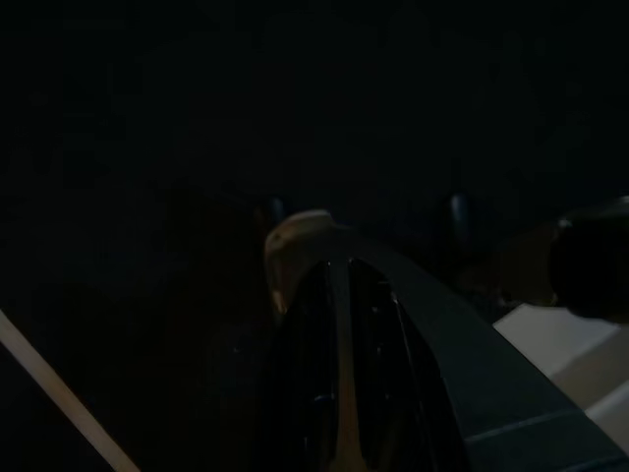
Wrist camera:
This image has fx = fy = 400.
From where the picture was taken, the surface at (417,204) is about 65cm away.
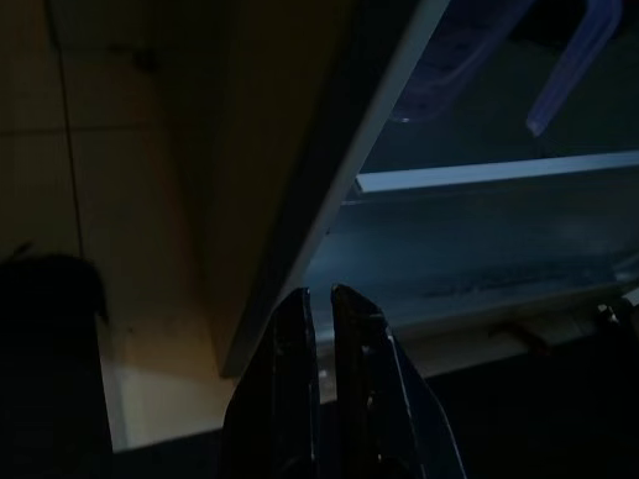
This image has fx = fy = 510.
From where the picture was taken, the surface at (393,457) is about 6cm away.
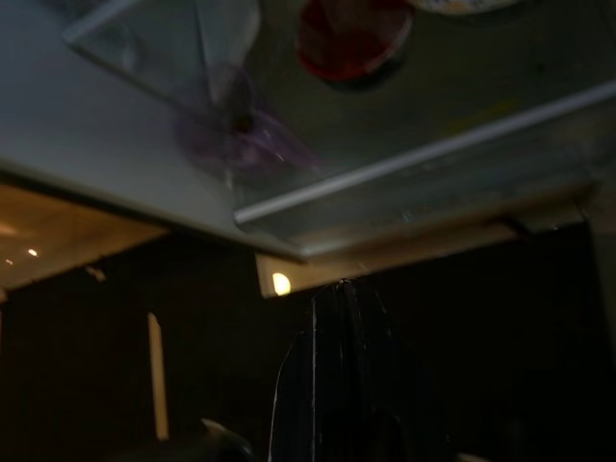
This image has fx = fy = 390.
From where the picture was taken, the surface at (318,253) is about 69cm away.
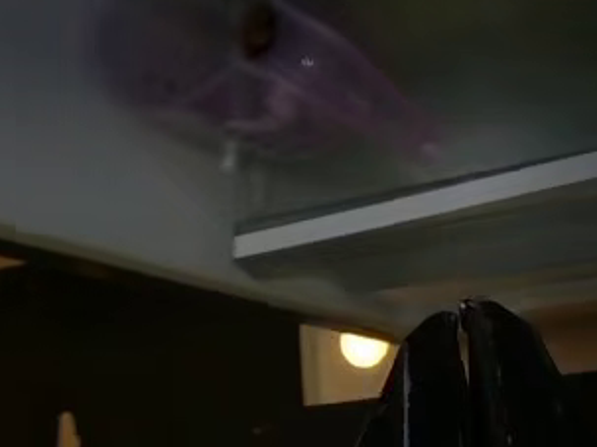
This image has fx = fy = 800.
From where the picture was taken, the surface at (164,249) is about 39cm away.
